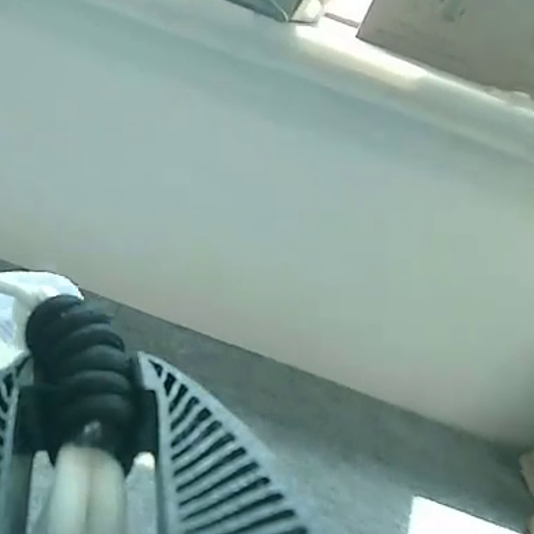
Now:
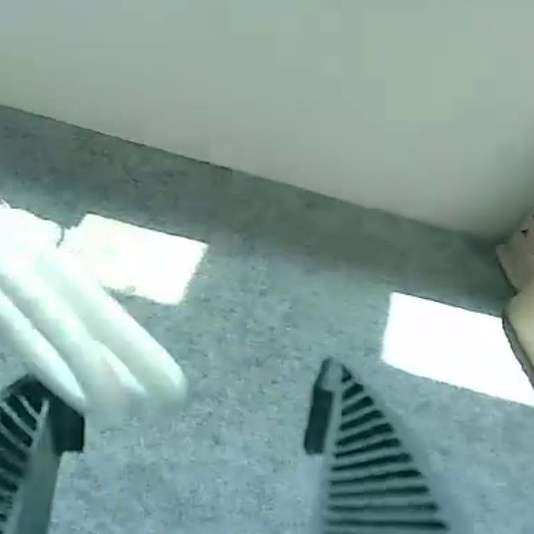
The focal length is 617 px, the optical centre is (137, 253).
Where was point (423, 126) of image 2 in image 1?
[440, 333]
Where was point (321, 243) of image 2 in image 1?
[343, 437]
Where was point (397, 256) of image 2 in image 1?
[419, 457]
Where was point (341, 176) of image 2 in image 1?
[363, 371]
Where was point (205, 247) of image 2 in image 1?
hidden
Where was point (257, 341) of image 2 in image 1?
hidden
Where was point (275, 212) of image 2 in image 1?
[298, 401]
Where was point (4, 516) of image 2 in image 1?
on the gripper
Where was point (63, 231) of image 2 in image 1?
hidden
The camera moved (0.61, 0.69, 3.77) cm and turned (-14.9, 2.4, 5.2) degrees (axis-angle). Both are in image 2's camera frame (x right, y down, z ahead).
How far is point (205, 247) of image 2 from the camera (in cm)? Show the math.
Same point in image 1: hidden, so can't triangulate
Depth by eye ≈ 42.7 cm
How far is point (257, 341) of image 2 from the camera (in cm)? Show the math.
Same point in image 1: hidden, so can't triangulate
Depth by eye ≈ 37.1 cm
